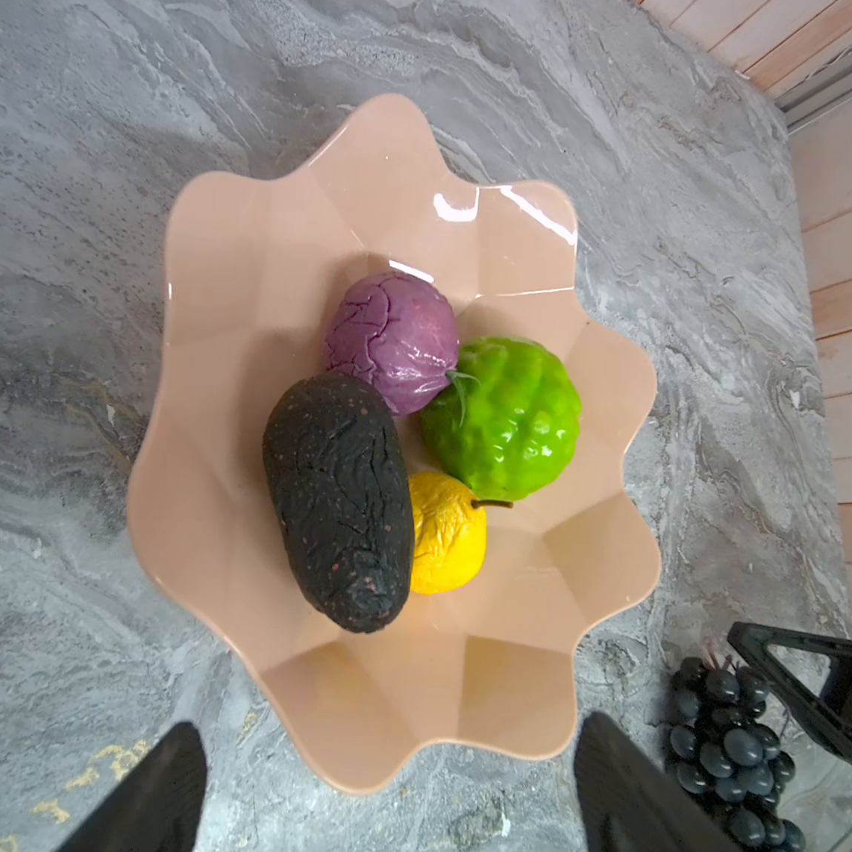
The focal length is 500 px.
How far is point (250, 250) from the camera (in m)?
0.185
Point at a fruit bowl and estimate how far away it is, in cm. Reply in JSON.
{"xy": [465, 673], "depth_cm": 22.5}
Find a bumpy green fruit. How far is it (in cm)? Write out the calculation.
Pixel: (500, 424)
Endpoints: (452, 378), (567, 464)
Apparent size = sqrt((567 - 452)^2 + (464 - 378)^2) = 144 px
Physical size: about 6.2 cm
Depth = focal length * physical size / apparent size = 500 * 6.2 / 144 = 21.5 cm
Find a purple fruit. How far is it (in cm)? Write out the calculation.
Pixel: (391, 340)
Endpoints: (342, 302), (447, 373)
Apparent size = sqrt((447 - 342)^2 + (373 - 302)^2) = 127 px
Physical size: about 5.1 cm
Depth = focal length * physical size / apparent size = 500 * 5.1 / 127 = 20.1 cm
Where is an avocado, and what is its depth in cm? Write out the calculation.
Pixel: (336, 474)
Endpoints: (278, 518), (407, 489)
Apparent size = sqrt((407 - 278)^2 + (518 - 489)^2) = 132 px
Physical size: about 4.7 cm
Depth = focal length * physical size / apparent size = 500 * 4.7 / 132 = 17.8 cm
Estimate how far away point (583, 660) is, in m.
0.317
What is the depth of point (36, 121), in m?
0.197
